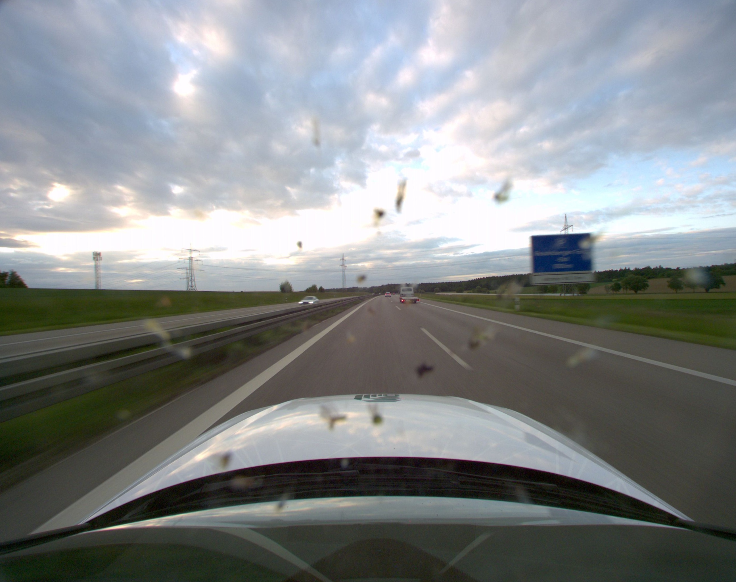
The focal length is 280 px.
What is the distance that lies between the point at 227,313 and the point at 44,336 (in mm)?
14886

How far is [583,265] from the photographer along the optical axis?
705 inches

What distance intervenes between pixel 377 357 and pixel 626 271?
18.6 meters

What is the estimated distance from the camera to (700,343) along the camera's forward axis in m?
7.36

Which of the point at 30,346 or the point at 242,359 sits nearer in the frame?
the point at 242,359

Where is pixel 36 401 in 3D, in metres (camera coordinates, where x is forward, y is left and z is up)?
(2.82, 3.44, -1.13)

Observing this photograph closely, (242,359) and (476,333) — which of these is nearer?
(242,359)

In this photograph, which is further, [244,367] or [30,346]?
[30,346]

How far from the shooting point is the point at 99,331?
15.2 m

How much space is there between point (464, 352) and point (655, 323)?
9.60 m

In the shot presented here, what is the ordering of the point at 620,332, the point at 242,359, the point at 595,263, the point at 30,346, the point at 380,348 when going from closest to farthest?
1. the point at 242,359
2. the point at 380,348
3. the point at 620,332
4. the point at 30,346
5. the point at 595,263

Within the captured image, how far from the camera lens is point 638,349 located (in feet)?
22.3

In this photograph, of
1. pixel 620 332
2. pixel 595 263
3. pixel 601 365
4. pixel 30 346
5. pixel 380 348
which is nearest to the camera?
pixel 601 365

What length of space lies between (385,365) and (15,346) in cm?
1531

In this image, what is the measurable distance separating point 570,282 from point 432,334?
541 inches

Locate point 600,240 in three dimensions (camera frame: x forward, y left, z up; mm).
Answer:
(17456, -14428, 3033)

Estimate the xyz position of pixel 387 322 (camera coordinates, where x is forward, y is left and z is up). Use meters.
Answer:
(13.60, -0.69, -1.64)

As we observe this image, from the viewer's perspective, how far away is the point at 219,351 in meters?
6.66

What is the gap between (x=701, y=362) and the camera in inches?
221

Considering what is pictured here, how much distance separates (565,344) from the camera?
762cm

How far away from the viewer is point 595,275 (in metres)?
17.9

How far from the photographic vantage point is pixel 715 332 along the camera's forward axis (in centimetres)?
886

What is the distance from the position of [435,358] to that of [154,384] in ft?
17.4
